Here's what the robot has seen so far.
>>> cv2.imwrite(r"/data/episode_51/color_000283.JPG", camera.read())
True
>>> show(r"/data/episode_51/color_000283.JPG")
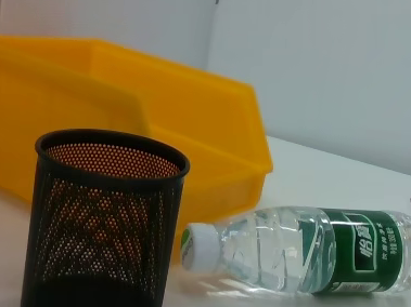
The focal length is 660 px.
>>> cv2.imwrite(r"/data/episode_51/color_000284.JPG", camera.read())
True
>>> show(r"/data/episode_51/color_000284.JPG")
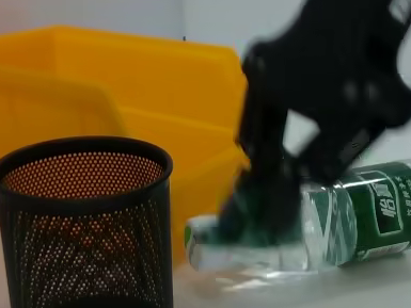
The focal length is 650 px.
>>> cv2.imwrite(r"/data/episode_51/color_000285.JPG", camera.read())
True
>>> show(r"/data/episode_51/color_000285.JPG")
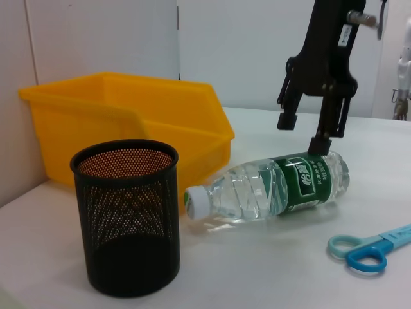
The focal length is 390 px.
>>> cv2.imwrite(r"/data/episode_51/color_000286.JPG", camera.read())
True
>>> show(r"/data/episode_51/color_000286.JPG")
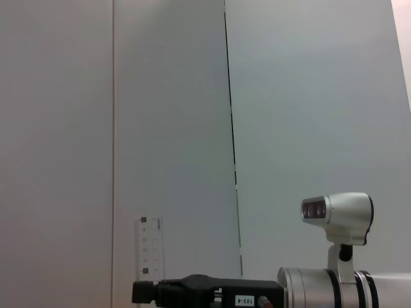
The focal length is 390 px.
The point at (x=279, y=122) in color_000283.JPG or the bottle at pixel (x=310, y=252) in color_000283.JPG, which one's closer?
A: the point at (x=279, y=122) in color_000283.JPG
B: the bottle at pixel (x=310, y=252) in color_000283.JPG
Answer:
B
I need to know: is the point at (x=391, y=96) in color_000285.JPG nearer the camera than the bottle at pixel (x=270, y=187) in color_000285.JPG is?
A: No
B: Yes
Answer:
A
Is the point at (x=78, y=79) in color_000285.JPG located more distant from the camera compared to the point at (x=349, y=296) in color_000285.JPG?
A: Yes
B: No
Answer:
A
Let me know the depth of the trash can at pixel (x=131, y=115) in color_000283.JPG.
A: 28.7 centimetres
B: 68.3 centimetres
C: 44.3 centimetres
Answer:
C
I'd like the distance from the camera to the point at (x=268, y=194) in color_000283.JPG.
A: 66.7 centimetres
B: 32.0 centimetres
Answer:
A
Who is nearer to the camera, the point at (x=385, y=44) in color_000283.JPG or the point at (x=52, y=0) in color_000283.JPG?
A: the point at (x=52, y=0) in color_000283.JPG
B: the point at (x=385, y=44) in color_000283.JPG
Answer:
A
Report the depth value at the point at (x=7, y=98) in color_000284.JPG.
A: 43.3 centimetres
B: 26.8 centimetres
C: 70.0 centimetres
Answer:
A
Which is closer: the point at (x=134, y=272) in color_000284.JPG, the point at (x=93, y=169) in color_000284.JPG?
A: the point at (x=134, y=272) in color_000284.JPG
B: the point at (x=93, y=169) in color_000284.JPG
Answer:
A
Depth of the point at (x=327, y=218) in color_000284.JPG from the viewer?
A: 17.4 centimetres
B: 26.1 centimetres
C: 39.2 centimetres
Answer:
C
